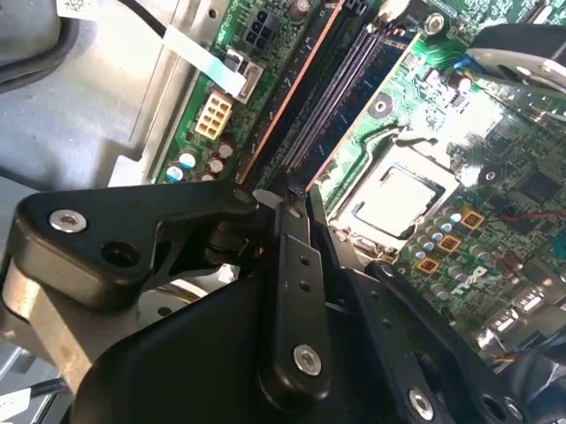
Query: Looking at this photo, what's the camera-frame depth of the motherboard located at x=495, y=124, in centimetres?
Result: 17.3 cm
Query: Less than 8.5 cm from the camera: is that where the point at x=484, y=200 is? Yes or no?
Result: no
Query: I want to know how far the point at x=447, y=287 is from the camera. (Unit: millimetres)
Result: 228 mm
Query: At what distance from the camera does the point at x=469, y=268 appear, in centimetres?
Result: 22.1 cm
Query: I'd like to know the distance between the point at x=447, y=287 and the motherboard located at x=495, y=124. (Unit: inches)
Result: 4.3 in
